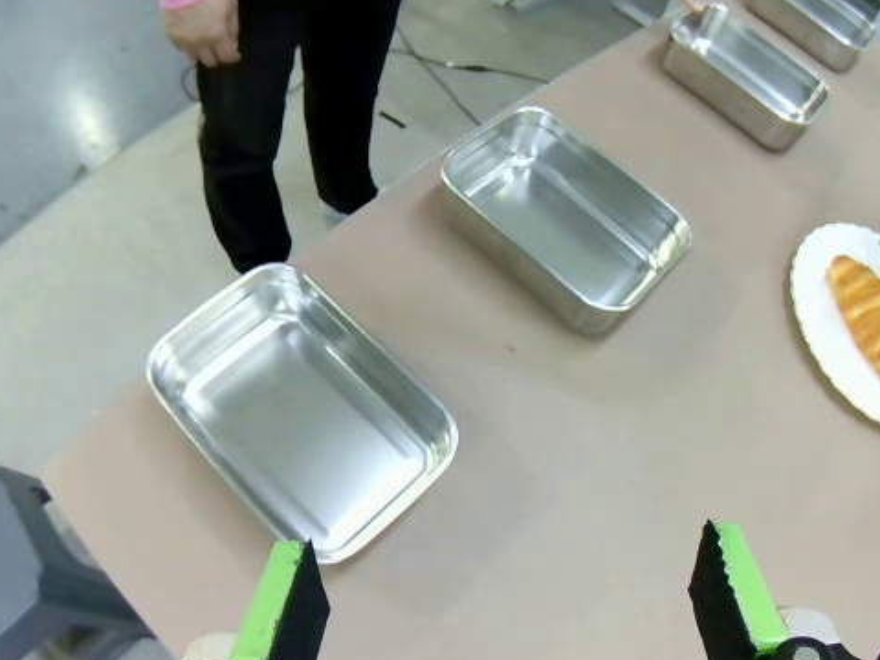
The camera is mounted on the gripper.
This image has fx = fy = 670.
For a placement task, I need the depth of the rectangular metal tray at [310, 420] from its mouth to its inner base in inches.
1.7
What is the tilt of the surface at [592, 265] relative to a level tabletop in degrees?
3
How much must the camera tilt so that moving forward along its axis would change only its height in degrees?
28
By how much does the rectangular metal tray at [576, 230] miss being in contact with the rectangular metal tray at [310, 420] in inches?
4.8
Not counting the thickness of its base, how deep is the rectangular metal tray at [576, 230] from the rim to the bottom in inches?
1.8
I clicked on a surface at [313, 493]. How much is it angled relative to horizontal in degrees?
5
